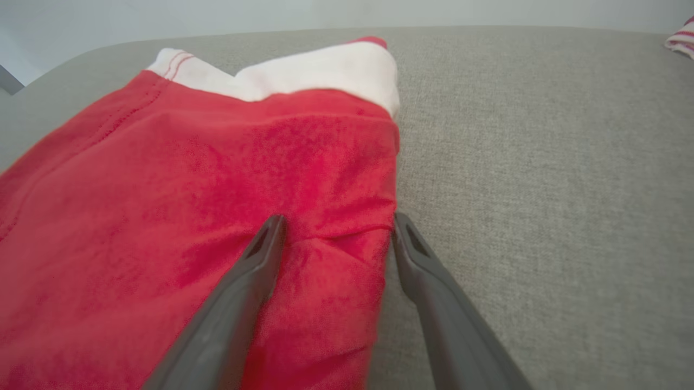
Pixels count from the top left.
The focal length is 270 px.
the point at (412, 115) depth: 16.3 cm
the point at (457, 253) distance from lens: 11.0 cm
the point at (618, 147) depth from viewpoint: 12.5 cm
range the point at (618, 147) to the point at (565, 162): 2.9 cm
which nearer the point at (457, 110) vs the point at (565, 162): the point at (565, 162)
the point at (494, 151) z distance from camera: 13.6 cm
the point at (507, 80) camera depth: 17.1 cm
